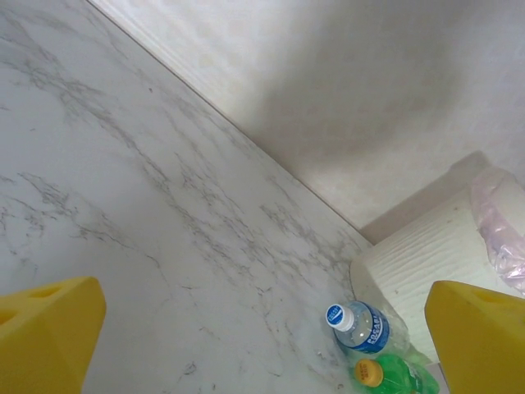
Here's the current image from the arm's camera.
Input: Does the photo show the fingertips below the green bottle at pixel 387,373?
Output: No.
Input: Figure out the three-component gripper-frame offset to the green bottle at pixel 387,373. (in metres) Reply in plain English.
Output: The fingertips need to go 0.158 m right, 0.327 m down and 0.177 m forward.
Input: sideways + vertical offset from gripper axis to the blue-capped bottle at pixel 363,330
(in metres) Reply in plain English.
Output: The in-plane displacement from the gripper axis to the blue-capped bottle at pixel 363,330 amounts to 0.129 m right and 0.285 m down.
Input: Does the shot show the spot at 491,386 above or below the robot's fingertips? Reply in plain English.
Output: The spot at 491,386 appears below the robot's fingertips in the shot.
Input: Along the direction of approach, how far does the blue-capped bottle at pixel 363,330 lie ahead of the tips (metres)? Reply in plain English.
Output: Around 0.210 m forward.
